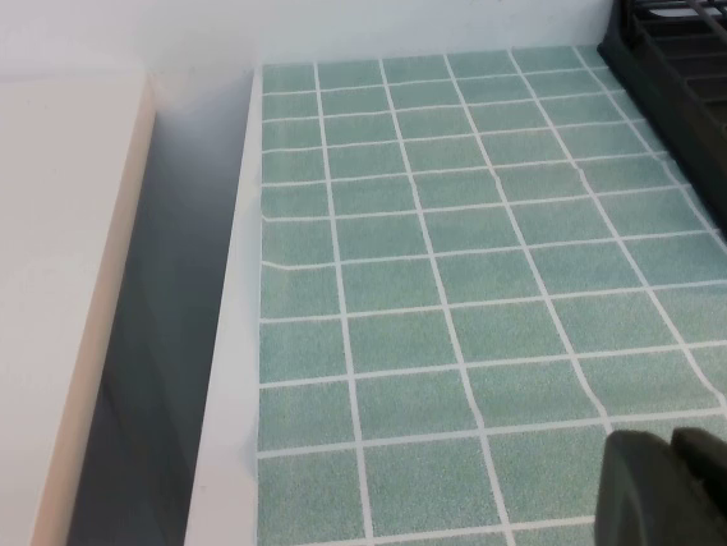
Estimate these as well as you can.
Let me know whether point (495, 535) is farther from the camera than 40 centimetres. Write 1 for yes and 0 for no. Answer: 0
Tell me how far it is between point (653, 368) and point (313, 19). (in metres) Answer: 0.374 metres
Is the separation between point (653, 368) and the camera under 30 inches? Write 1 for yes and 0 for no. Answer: 1
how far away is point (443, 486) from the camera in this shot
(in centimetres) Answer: 33.5 centimetres
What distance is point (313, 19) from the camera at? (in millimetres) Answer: 607 millimetres
